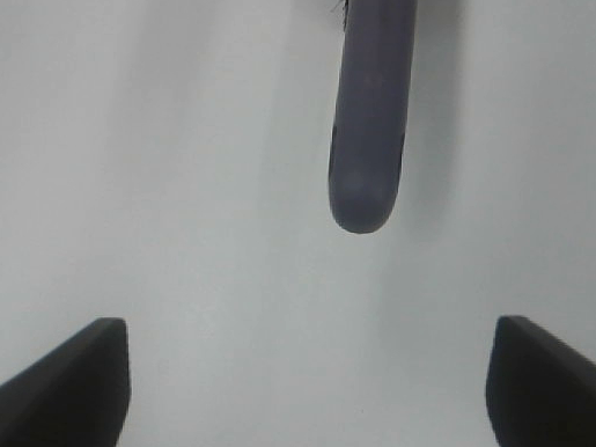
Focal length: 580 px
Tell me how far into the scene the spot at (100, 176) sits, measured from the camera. 368 millimeters from the camera.
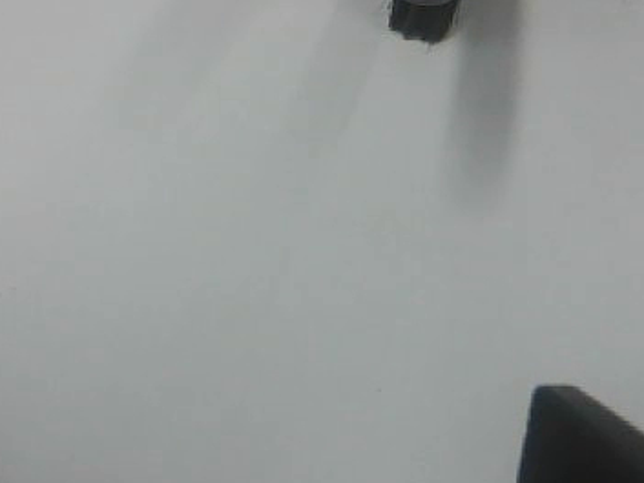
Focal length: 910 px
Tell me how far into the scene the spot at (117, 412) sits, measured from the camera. 375 millimeters from the camera.
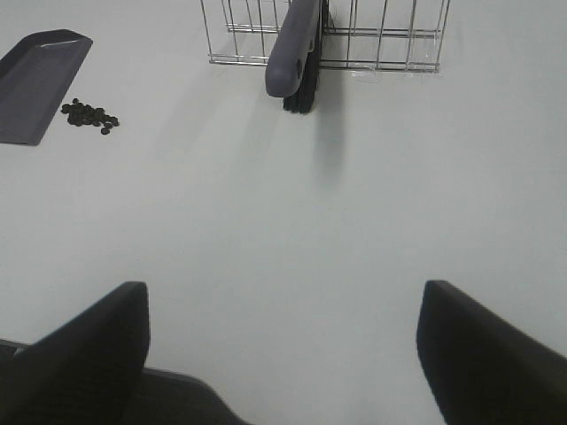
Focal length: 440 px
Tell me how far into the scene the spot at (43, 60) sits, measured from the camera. 627 millimeters from the camera.
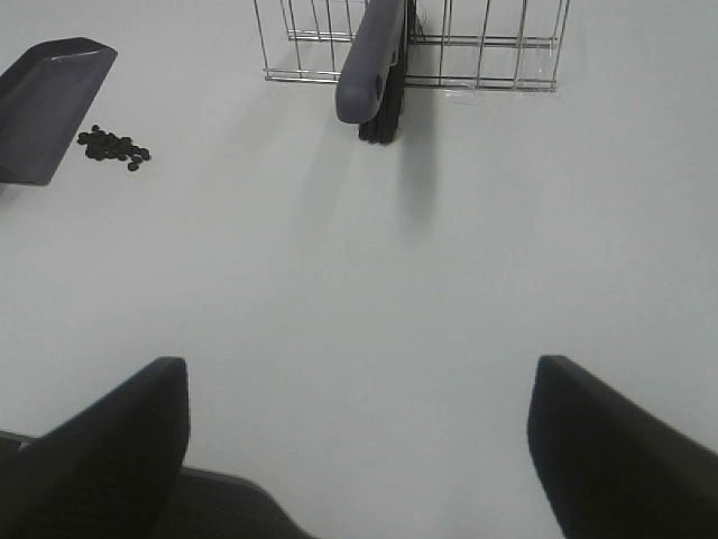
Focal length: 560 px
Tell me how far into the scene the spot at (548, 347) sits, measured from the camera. 382 millimeters from the camera.
